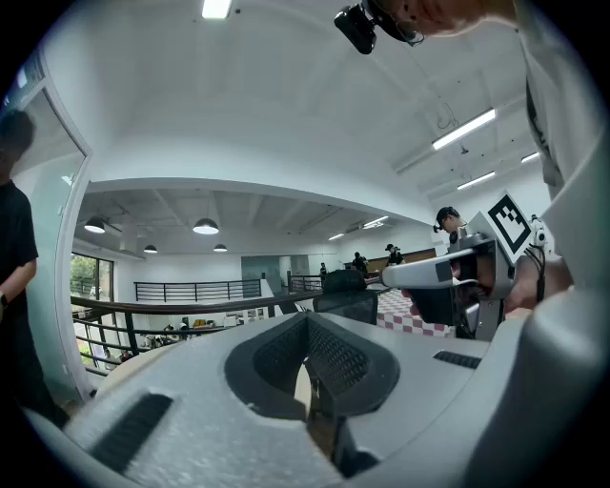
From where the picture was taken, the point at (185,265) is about 5.34m away.
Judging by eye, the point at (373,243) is 7.05m from the camera.
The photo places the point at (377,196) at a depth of 2.56m.
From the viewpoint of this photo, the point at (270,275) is 7.45m away.
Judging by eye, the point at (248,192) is 1.57m from the camera.
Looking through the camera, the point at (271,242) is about 7.37m away.
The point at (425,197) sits 4.36m from the camera.
